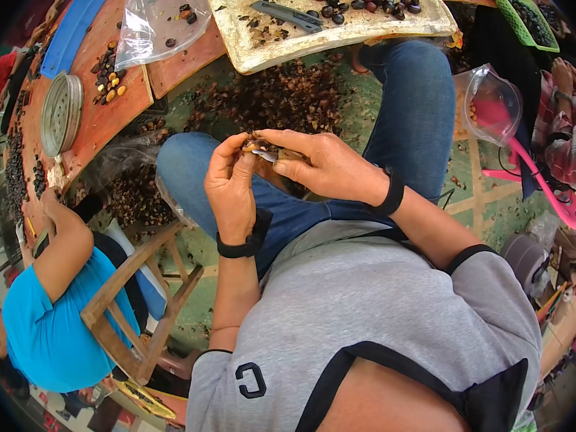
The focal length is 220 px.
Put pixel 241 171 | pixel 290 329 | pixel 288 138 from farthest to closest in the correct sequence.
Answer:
pixel 241 171 → pixel 288 138 → pixel 290 329

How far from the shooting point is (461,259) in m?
0.228

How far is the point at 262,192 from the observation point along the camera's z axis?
0.424 meters

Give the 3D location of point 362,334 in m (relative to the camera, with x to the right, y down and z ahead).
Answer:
(0.069, 0.110, 0.176)

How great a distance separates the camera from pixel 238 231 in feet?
0.941

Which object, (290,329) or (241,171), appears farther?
(241,171)

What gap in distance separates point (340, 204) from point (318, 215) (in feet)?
0.164

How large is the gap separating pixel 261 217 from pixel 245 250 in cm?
7.0

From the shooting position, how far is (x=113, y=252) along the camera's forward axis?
0.522 m

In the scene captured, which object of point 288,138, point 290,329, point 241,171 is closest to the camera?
point 290,329

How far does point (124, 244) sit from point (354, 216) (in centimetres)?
66.1

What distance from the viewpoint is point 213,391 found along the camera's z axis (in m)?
0.172

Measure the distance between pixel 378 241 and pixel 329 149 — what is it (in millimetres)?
166

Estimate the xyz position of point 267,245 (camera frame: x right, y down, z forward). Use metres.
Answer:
(-0.038, 0.055, 0.410)

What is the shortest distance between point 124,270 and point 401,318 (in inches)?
23.95

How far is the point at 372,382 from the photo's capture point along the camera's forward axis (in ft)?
0.468

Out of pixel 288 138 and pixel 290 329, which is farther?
pixel 288 138

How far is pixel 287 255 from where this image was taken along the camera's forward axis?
1.191 feet

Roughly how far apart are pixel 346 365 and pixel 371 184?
0.187 metres

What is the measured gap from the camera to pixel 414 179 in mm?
304

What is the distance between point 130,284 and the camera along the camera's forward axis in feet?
1.627

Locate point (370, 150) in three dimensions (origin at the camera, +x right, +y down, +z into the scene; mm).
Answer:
(145, -116, 359)

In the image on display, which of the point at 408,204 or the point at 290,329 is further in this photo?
the point at 408,204
